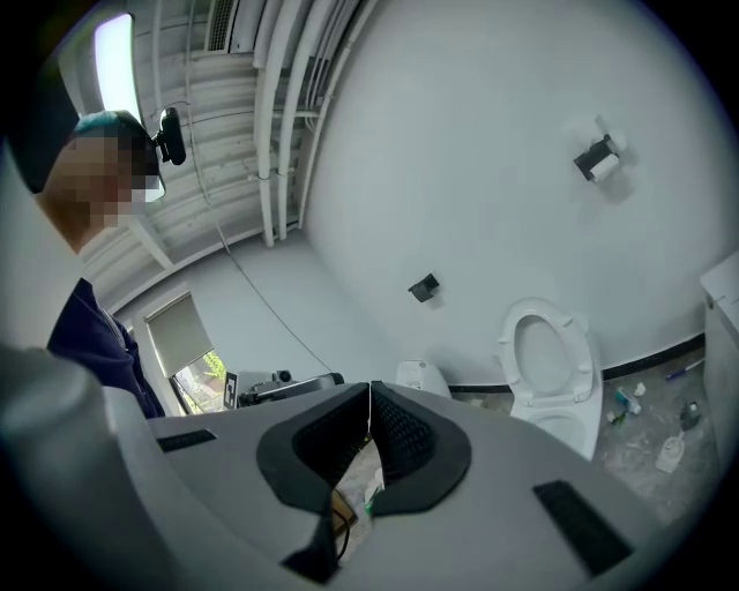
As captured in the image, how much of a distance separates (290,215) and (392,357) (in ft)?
6.830

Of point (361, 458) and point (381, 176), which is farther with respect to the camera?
point (361, 458)

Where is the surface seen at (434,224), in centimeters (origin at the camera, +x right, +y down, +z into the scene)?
(37.3, -41.0, 92.1)

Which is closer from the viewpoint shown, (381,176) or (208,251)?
(381,176)

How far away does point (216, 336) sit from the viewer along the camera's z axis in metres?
1.355

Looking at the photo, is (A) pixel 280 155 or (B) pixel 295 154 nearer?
(A) pixel 280 155

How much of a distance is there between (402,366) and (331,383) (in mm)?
1374

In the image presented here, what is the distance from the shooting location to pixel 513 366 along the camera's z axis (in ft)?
1.940

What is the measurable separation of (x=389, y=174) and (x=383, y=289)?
0.902 metres

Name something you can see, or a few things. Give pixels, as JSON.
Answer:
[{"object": "seat", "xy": [583, 358]}, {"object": "paper holder", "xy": [599, 163]}]

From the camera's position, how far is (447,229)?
34.73 inches

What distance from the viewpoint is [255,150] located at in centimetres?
113.7

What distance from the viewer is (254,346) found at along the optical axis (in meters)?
1.481

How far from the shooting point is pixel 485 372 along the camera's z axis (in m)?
1.109

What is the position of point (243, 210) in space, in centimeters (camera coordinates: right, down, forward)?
(-139.3, -94.7, 156.9)

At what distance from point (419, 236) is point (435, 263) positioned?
20.0cm

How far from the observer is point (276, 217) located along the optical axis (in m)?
1.691

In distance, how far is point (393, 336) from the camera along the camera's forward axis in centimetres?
177.8
